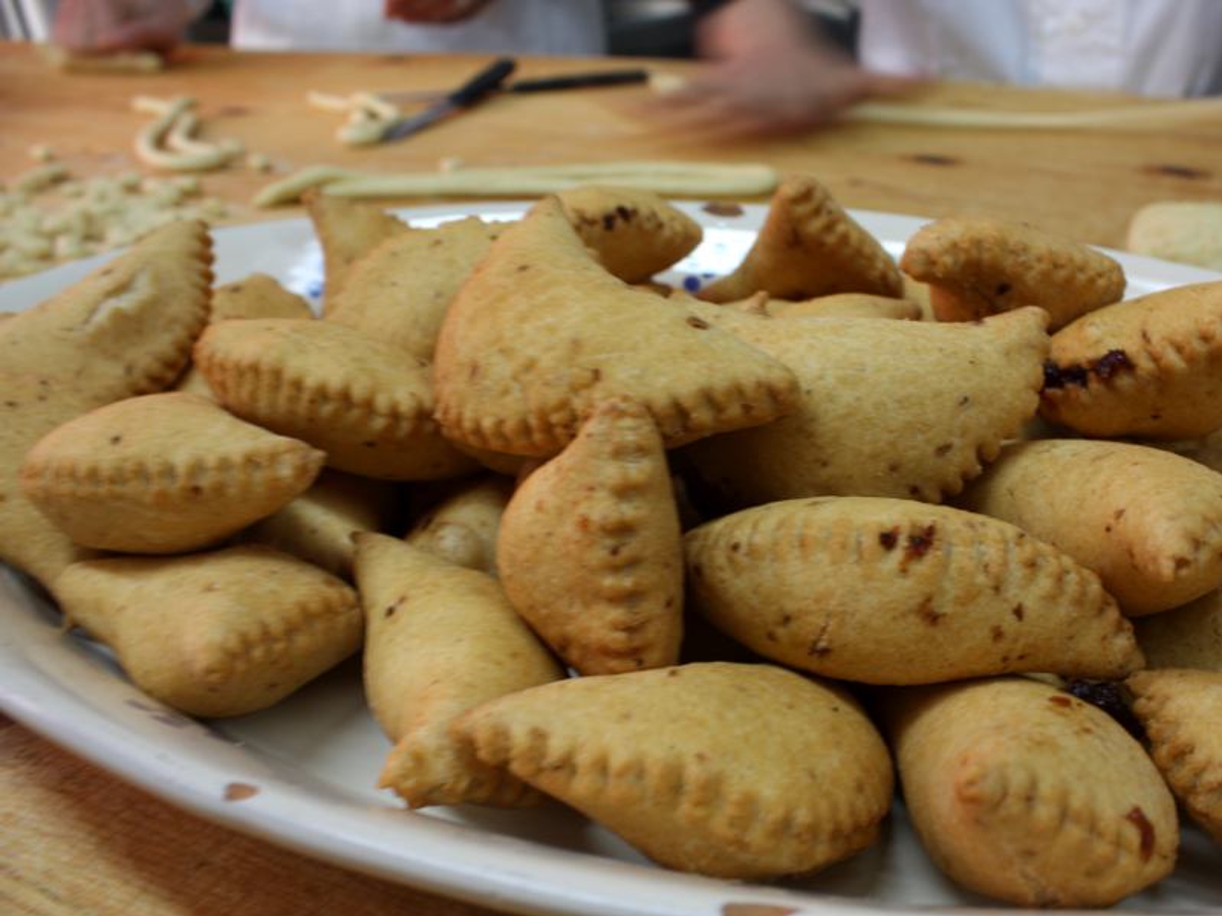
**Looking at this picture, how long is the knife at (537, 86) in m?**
0.19 metres

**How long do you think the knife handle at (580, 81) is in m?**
0.10 metres

